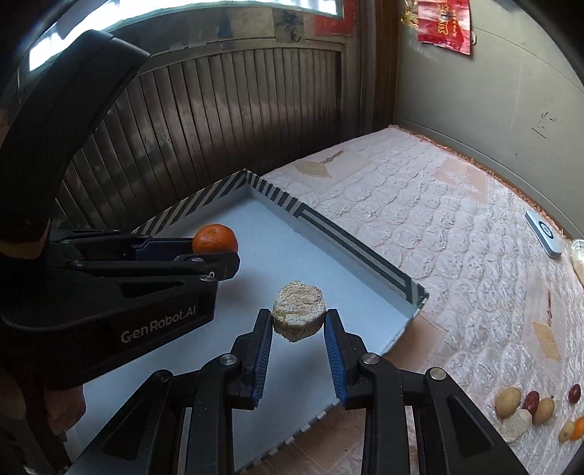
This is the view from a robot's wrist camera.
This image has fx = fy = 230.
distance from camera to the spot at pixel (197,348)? About 5.8 inches
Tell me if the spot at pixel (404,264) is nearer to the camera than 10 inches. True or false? True
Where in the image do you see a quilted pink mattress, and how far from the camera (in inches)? (438,219), 8.8 inches
